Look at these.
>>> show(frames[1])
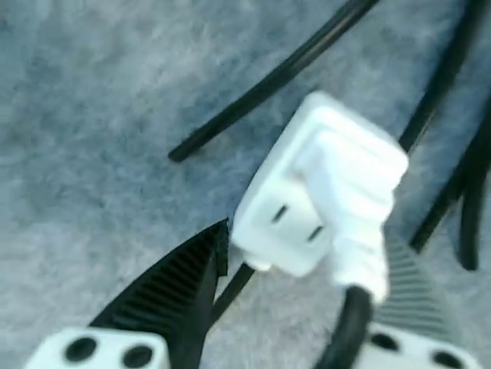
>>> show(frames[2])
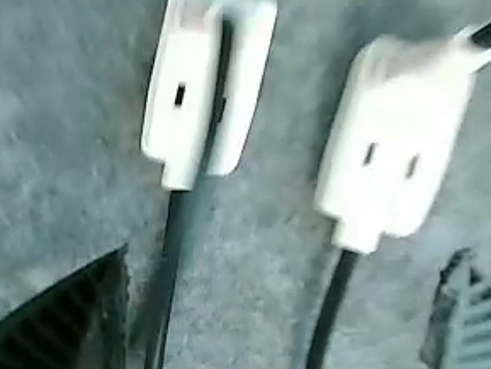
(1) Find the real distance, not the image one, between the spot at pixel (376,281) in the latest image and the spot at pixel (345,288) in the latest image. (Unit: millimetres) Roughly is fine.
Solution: Around 11 mm
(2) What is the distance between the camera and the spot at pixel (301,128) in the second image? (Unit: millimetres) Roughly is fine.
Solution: Around 213 mm
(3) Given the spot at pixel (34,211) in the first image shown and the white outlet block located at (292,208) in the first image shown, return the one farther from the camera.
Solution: The spot at pixel (34,211) in the first image shown
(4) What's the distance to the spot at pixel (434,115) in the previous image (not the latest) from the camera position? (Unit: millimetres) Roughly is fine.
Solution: Around 110 mm
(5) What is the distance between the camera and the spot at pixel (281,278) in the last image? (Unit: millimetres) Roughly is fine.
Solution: Around 217 mm
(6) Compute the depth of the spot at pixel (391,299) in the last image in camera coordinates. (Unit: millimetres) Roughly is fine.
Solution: Around 222 mm
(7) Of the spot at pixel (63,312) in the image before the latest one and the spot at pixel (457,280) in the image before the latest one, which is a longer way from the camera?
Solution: The spot at pixel (63,312) in the image before the latest one
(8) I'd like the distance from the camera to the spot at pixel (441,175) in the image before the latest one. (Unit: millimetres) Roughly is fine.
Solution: Around 116 mm
